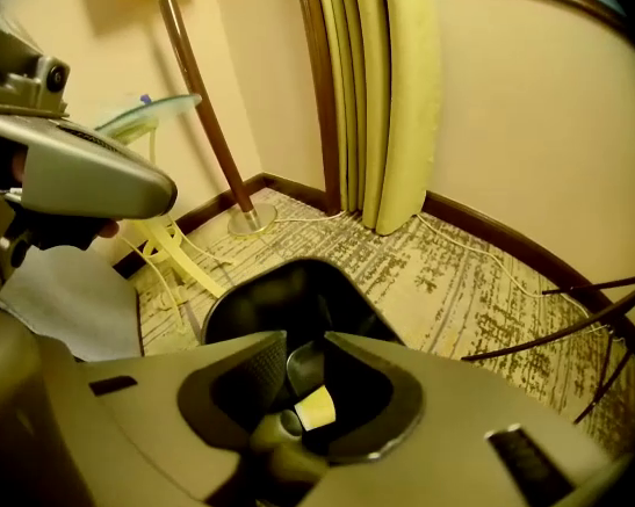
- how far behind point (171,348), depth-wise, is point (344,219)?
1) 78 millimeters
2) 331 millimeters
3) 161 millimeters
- 2
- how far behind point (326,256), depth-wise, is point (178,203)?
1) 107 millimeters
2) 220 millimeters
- 1
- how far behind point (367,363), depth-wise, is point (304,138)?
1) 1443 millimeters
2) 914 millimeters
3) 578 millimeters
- 3
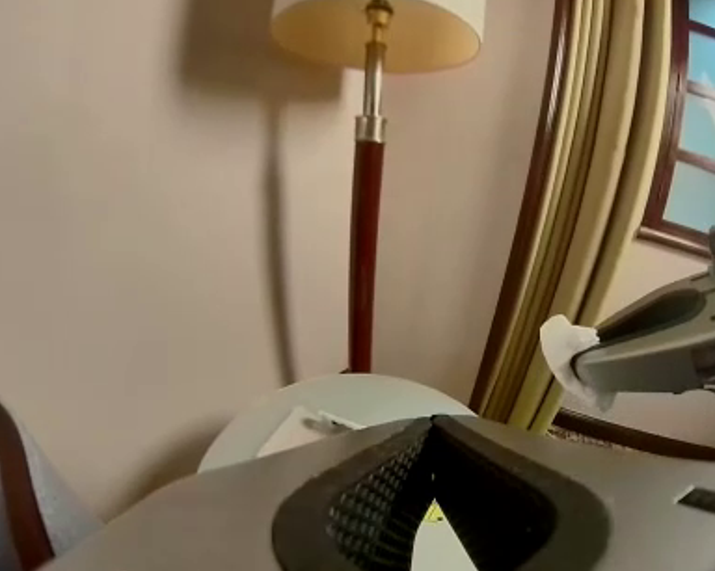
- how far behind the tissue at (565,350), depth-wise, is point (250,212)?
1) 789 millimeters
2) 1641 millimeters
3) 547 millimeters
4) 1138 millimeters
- 3
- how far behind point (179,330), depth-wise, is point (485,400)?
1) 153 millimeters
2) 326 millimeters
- 2
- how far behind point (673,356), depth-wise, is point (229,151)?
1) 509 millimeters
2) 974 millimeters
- 1
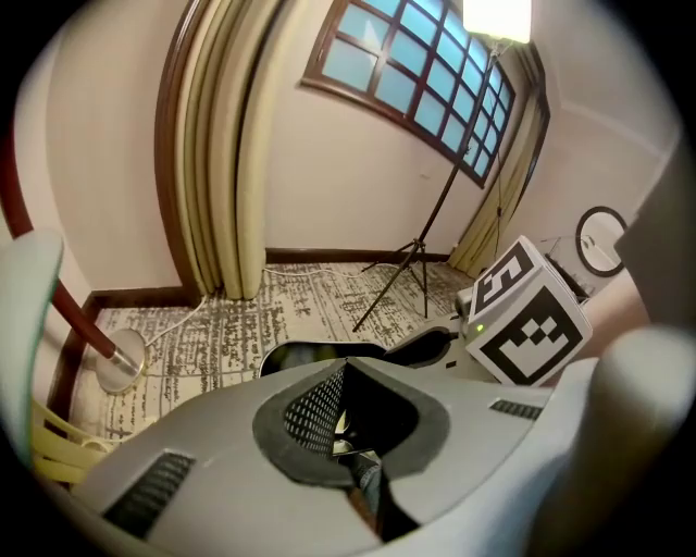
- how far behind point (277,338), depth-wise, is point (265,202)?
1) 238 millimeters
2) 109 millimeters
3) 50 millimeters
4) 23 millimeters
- 2
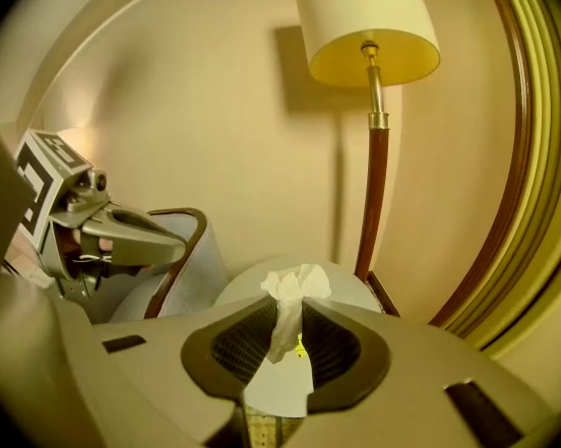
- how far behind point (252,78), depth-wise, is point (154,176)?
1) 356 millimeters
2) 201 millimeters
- 2
